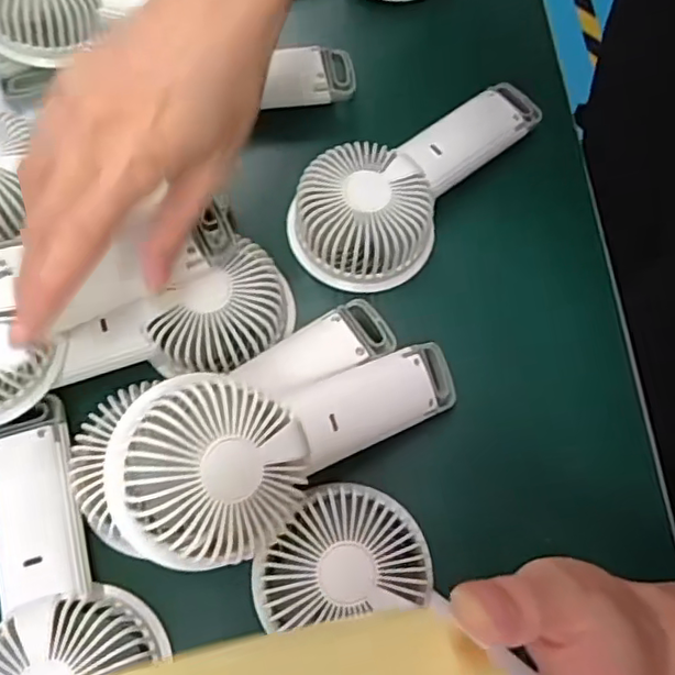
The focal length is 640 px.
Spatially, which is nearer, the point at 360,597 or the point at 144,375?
the point at 360,597

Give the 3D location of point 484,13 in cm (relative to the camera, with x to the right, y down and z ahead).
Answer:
(11.2, -24.7, 48.5)

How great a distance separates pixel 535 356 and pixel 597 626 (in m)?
0.212

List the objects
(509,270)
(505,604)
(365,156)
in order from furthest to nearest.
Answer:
(509,270)
(365,156)
(505,604)

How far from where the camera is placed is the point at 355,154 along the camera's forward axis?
0.391 metres

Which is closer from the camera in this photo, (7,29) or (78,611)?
(78,611)

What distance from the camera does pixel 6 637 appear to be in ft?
0.935

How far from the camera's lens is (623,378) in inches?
14.97

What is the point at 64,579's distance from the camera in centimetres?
29.7

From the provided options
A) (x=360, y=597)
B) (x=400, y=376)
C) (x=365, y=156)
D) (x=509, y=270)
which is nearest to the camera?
(x=360, y=597)

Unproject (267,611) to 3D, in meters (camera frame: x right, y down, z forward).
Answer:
(-0.032, 0.126, 0.293)

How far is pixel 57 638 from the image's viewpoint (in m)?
0.283

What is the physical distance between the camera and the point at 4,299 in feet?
0.995

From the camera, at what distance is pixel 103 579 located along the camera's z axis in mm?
325

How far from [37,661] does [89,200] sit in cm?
20.0

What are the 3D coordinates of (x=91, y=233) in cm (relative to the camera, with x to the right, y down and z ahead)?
(-9.6, -4.1, 24.9)

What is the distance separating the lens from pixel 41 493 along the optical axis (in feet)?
1.028

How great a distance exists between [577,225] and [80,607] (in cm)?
36.8

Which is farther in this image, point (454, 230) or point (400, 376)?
point (454, 230)

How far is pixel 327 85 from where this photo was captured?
16.43 inches

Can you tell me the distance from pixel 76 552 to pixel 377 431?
0.157m

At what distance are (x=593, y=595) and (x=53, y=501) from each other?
24.6 cm

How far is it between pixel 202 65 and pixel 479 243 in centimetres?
23.1
